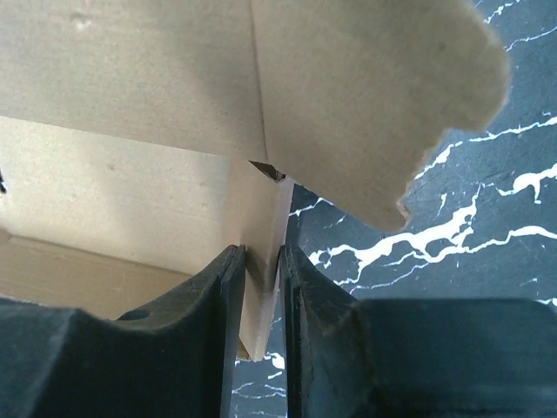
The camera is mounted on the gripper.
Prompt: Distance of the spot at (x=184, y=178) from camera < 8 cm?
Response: no

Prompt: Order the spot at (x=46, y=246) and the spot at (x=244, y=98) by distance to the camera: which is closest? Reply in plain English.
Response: It looks like the spot at (x=244, y=98) is nearer.

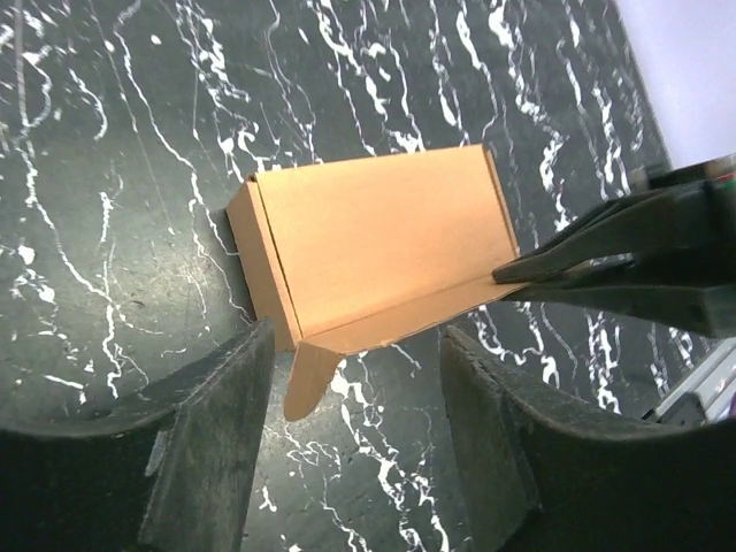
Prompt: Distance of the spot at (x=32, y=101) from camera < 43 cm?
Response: yes

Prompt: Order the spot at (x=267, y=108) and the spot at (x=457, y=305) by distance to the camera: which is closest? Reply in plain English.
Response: It looks like the spot at (x=457, y=305) is nearer.

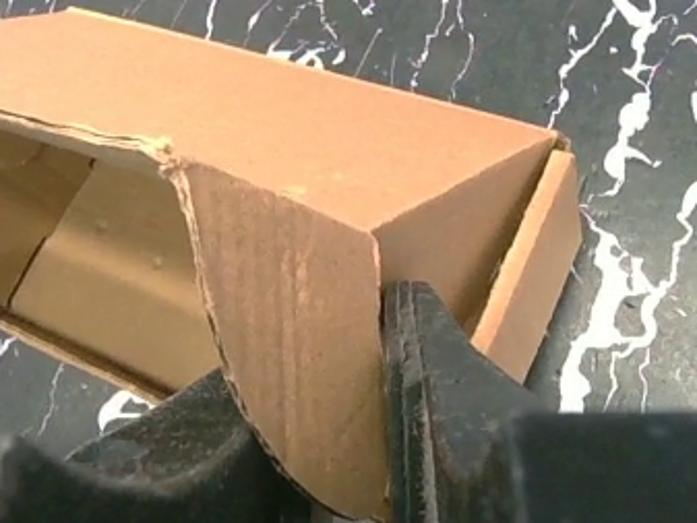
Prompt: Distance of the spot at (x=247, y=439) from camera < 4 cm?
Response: no

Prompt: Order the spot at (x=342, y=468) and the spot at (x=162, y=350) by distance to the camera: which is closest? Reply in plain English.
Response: It looks like the spot at (x=342, y=468) is nearer.

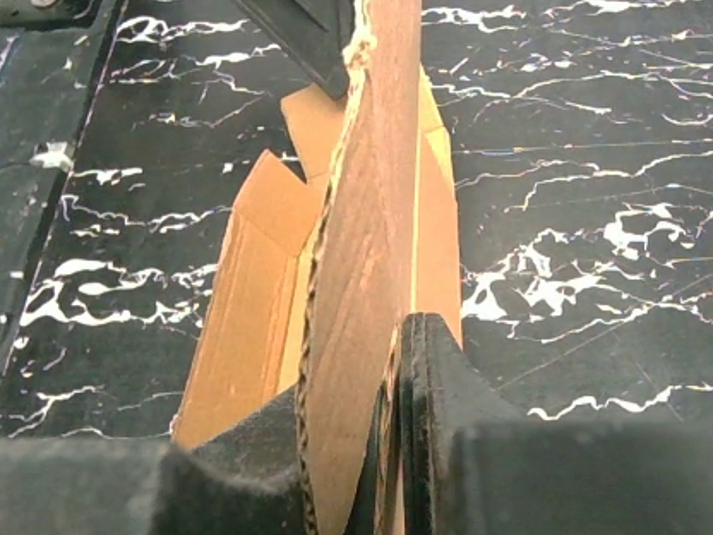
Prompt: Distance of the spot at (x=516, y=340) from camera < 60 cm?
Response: yes

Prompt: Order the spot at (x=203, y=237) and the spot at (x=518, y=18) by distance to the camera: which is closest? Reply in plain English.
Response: It looks like the spot at (x=203, y=237) is nearer.

